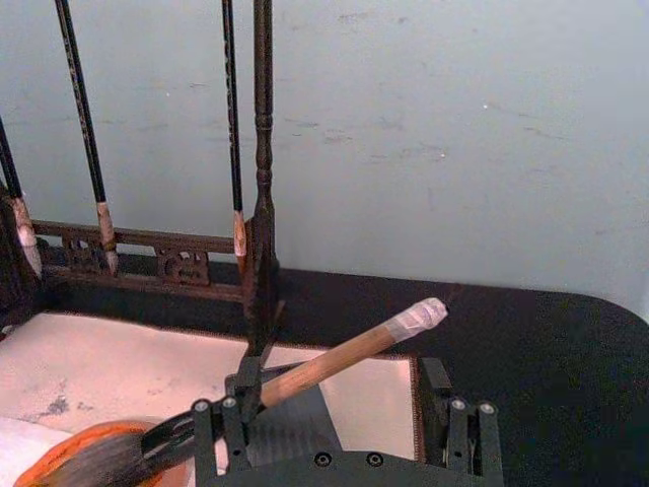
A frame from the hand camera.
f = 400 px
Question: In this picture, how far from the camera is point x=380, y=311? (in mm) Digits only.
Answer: 429

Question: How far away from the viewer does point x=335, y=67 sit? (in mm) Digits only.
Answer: 415

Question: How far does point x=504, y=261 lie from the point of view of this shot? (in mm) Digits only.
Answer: 472

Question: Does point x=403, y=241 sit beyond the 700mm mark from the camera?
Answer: No

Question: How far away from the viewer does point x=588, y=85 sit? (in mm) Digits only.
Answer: 385

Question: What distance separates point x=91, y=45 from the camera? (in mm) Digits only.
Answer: 445

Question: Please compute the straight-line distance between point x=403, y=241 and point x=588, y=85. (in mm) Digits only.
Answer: 242

